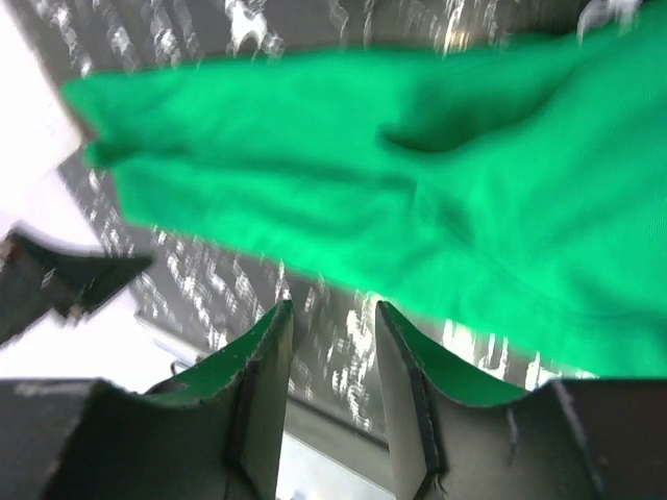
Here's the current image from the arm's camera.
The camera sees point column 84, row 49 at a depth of 40.0 cm.
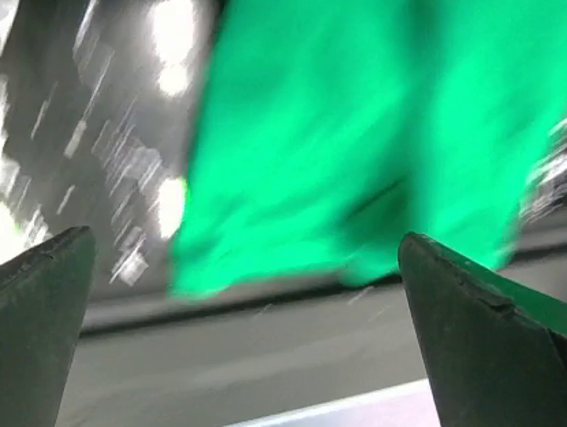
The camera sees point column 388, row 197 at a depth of 25.7 cm.
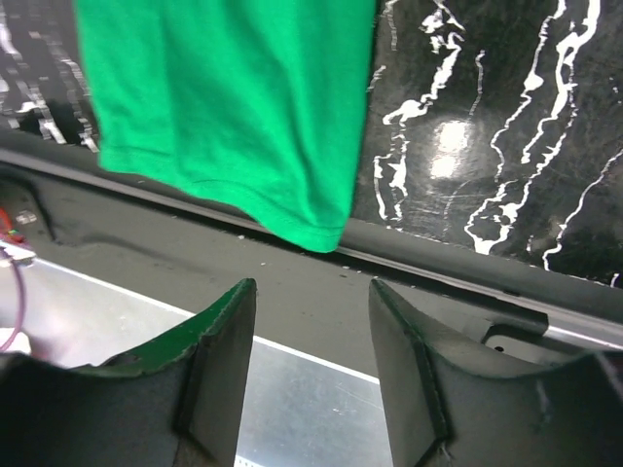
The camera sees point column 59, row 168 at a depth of 34.0 cm.
